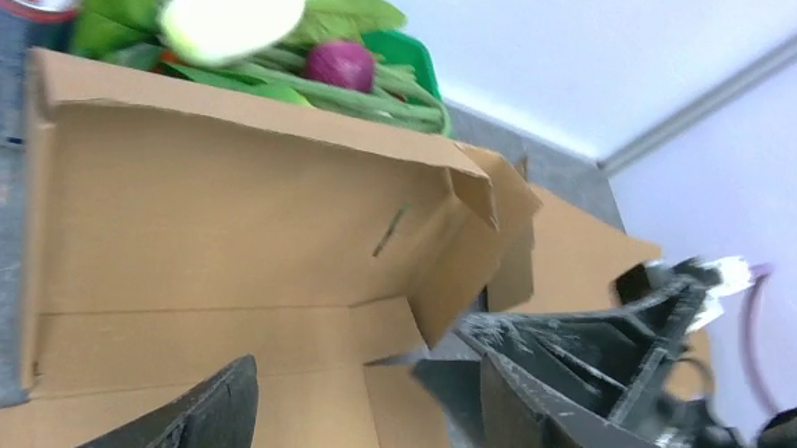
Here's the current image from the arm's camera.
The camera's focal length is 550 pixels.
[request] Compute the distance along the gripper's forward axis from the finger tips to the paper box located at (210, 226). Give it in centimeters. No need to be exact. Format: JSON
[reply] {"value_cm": 19}
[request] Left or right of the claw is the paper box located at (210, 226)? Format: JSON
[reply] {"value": "left"}
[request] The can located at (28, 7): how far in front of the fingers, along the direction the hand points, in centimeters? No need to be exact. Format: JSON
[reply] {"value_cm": 23}
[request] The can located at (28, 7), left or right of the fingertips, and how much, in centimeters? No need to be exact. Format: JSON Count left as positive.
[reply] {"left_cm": 18}
